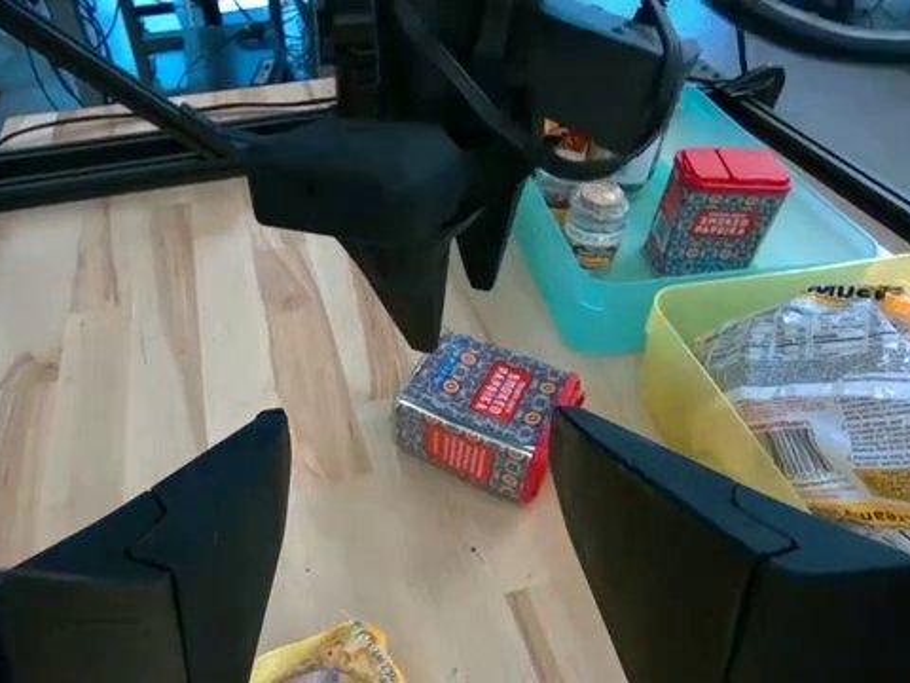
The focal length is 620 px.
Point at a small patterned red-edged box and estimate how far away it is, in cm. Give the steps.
Position in the image: (478, 399)
Edge pixels: (454, 472), (512, 352)
Span in pixels = √((512 − 454)² + (472 − 352)²) = 133 px
Physical span ≈ 7.2 cm
Depth = focal length × physical span / span in pixels = 620 × 7.2 / 133 = 33.6 cm
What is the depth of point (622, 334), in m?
0.38
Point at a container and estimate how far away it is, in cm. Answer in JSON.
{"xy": [696, 420], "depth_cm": 31.4}
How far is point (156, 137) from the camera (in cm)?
56.6
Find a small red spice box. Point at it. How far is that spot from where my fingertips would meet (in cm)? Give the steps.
Where the fingertips would meet: at (434, 442), depth ≈ 10.9 cm
Small red spice box: at (730, 183), depth ≈ 39.0 cm
Forward = object depth − fingertip depth = 39.0 − 10.9 = 28.1 cm
Right of the fingertips ≈ 21.7 cm
Down from the fingertips ≈ -11.7 cm
Distance = √(forward² + right² + down²) = √(28.1² + 21.7² + (-11.7)²) = 37.4 cm
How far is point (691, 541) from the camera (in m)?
0.07
